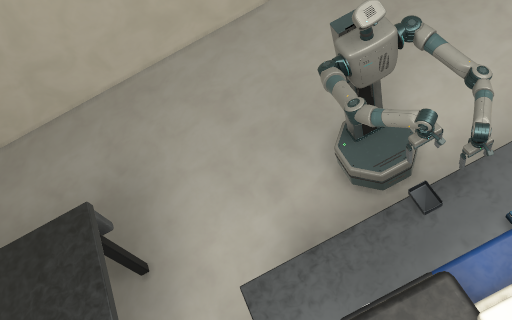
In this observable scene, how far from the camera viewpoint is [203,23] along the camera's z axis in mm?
4567

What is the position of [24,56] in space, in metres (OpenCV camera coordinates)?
(-2.102, -0.940, 4.084)

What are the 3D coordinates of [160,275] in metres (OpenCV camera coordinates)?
(-0.735, 0.889, 3.462)

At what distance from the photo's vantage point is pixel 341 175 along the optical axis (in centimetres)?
344.0

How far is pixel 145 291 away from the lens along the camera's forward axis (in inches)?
135.08

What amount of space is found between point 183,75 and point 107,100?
84.9cm

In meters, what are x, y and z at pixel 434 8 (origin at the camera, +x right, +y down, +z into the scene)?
(1.582, -1.343, 3.988)

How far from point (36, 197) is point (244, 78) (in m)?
2.258

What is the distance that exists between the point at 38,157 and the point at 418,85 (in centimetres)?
364.3

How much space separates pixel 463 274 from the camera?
1.629 m

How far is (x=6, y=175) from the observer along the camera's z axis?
14.785 feet

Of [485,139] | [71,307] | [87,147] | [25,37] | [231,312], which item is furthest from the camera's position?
[87,147]

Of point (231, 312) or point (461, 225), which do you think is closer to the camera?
point (461, 225)

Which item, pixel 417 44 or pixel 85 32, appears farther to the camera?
pixel 85 32

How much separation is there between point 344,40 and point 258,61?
203.9 cm

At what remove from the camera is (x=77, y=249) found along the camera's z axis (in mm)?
2633

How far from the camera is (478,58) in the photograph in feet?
11.823

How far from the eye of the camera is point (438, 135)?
1.755 m

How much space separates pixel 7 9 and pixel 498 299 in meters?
4.010

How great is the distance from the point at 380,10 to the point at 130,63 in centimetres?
311.0

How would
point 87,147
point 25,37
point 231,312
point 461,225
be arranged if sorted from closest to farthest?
point 461,225 < point 231,312 < point 25,37 < point 87,147

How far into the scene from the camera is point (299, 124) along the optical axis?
3.787 m

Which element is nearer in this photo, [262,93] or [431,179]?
[431,179]
